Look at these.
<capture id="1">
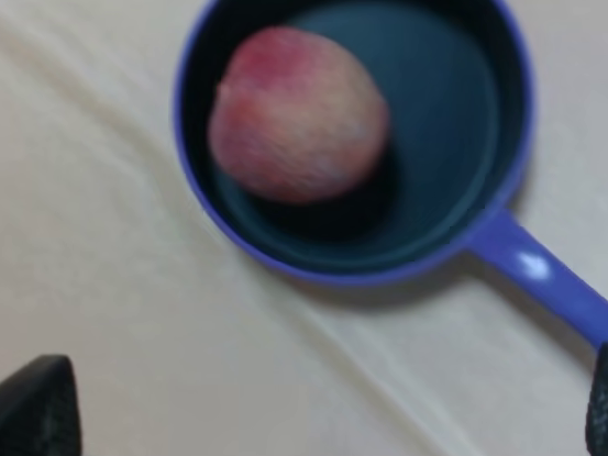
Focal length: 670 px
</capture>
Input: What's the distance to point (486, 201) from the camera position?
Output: 0.290 meters
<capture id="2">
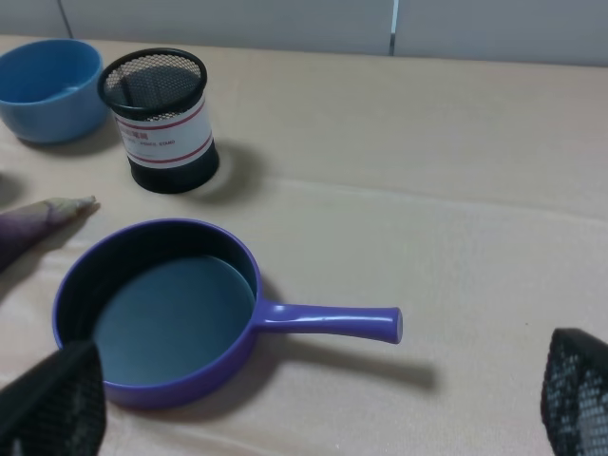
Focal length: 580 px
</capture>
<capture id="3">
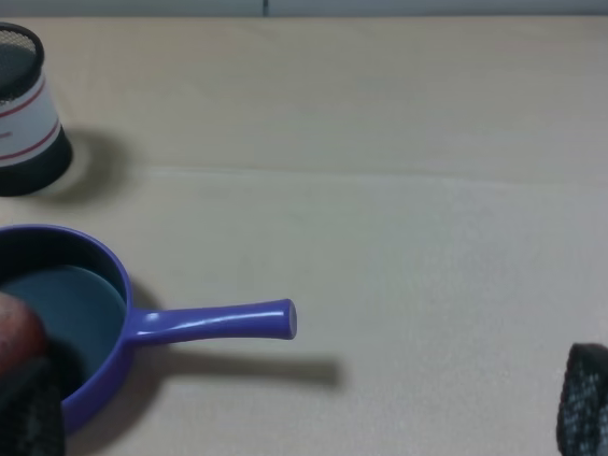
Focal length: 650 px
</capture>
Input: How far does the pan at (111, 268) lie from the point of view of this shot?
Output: 0.421 meters
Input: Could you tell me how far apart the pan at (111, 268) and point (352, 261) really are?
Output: 0.166 meters
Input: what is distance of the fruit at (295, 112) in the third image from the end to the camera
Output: 0.242 meters
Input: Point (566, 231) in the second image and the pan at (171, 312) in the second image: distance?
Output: 0.332 meters
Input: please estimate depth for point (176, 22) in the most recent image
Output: 0.653 meters
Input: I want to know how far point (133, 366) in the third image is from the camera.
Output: 0.409 meters
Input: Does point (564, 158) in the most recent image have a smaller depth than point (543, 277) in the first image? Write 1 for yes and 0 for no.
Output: 0
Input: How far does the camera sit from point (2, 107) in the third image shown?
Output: 0.436 meters
